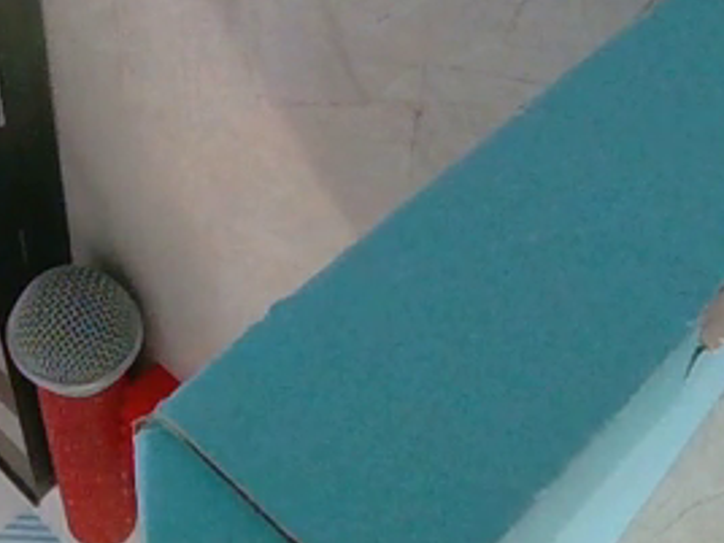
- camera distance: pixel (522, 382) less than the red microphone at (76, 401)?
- yes
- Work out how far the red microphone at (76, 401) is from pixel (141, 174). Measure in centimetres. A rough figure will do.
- around 12 centimeters
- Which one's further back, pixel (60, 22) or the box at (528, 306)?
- pixel (60, 22)
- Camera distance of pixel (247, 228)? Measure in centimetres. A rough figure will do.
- around 33 centimeters
